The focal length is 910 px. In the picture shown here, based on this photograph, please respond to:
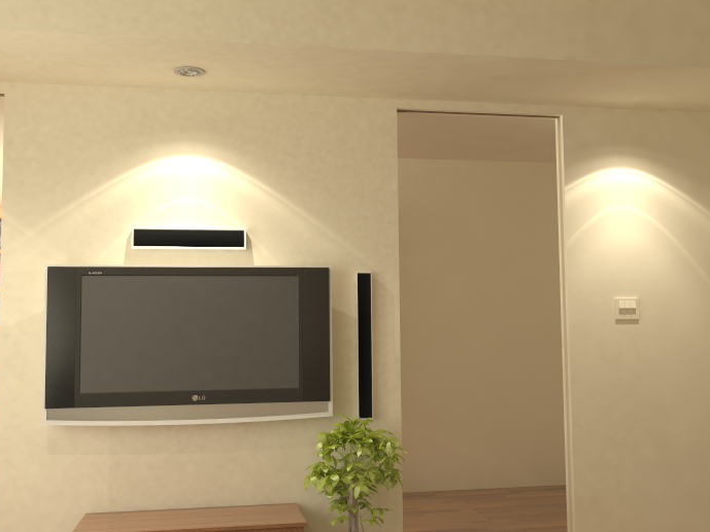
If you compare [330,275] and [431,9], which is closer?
[431,9]

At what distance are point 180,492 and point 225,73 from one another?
2.06m

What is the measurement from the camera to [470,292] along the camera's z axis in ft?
27.0

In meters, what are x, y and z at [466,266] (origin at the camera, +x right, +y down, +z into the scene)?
(1.01, 0.00, 8.25)

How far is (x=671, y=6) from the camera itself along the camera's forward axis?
14.3ft

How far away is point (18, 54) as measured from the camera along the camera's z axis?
416 centimetres

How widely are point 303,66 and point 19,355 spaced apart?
76.8 inches

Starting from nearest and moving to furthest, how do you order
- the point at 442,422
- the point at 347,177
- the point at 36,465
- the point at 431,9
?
the point at 431,9, the point at 36,465, the point at 347,177, the point at 442,422

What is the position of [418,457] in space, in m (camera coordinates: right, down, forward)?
(0.56, 1.69, 8.02)

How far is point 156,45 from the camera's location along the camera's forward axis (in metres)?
4.05

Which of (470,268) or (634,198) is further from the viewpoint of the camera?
(470,268)

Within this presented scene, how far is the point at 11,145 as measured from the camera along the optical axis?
4576 mm

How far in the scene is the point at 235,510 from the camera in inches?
175

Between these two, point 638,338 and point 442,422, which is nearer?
point 638,338

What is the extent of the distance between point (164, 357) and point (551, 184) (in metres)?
4.98

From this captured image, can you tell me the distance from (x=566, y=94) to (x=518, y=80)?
0.39 metres

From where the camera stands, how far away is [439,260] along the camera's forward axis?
323 inches

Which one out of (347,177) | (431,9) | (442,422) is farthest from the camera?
(442,422)

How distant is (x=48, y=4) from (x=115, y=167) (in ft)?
3.17

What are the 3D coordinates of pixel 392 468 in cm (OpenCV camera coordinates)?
(18, 97, 436)

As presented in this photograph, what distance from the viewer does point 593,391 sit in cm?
493

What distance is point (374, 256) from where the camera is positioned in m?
4.81

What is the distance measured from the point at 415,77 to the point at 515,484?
4780 mm
